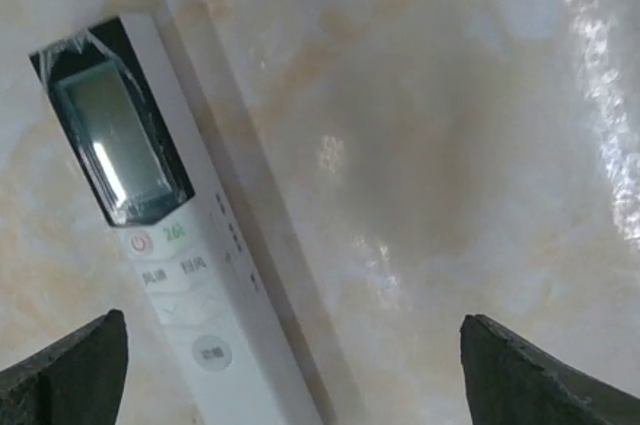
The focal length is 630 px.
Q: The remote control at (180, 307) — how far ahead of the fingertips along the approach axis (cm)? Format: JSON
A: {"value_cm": 2.4}
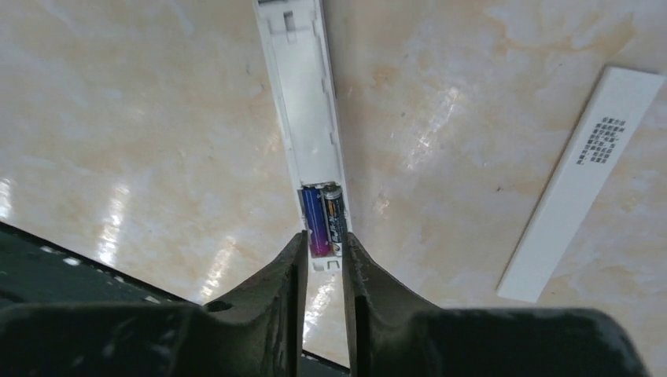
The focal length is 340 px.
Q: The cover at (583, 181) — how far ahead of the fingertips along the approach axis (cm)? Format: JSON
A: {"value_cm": 4.9}
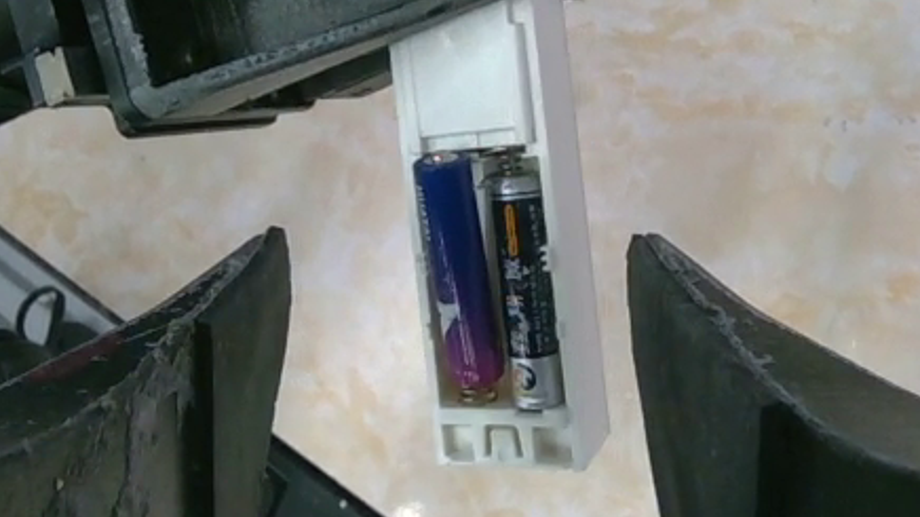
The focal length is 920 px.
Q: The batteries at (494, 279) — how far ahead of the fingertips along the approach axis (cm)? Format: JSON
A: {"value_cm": 0.6}
